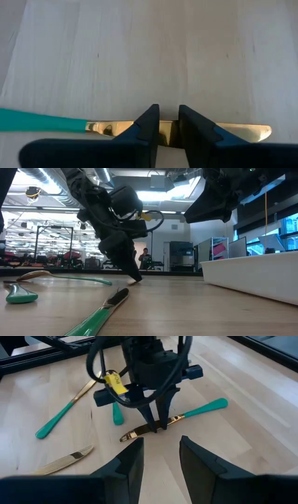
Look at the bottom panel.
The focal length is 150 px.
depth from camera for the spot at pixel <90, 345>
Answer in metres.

0.494

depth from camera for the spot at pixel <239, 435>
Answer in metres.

0.263

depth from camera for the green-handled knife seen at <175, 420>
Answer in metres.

0.293

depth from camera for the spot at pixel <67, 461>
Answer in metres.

0.257

